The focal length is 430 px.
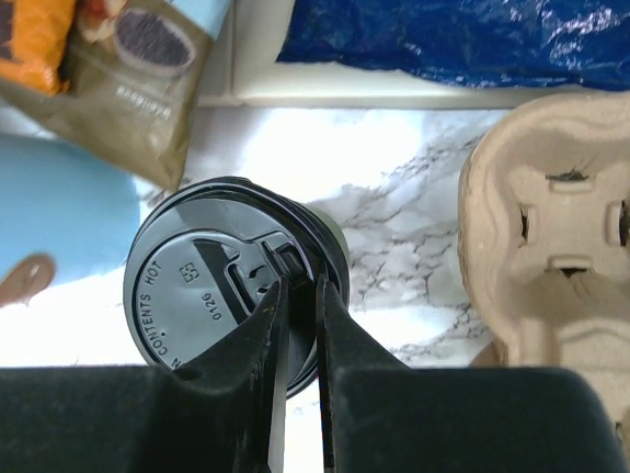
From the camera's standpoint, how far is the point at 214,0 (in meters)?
0.213

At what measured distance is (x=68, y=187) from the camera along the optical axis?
0.259 m

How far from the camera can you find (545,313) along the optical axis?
0.184m

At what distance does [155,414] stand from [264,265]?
11.4cm

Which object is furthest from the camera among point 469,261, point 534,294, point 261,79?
point 261,79

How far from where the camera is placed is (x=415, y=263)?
26.7 cm

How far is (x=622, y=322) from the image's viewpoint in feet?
0.553

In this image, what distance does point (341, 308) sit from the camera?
0.377 feet

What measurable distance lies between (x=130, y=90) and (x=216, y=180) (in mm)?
111

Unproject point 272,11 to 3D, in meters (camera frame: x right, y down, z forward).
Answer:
(-0.024, -0.128, 0.243)

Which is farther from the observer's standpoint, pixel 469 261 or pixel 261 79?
pixel 261 79

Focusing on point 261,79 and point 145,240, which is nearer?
point 145,240

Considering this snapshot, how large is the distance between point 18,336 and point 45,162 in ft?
0.623

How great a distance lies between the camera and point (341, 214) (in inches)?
10.85

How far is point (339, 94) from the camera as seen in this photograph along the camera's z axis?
240 millimetres

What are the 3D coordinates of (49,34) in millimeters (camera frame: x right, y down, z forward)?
(-143, -108, 231)

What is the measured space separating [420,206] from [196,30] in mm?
158
